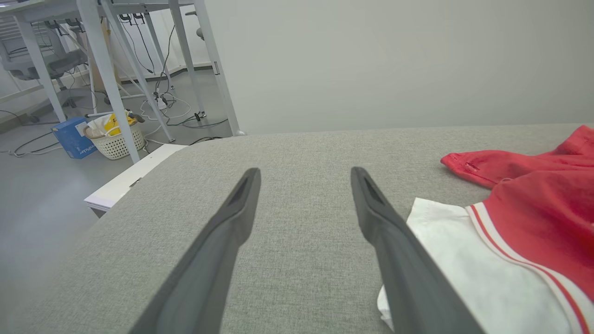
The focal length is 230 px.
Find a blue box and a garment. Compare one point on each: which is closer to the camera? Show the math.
Blue box: at (77, 144), depth ≈ 122.7 cm
Garment: at (532, 219), depth ≈ 18.5 cm
Compare the depths: 18.5 < 122.7
Closer: garment
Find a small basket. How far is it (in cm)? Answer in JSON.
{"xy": [110, 145], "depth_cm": 115.9}
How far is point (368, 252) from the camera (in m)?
0.196
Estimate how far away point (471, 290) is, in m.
0.161
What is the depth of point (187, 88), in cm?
221.9
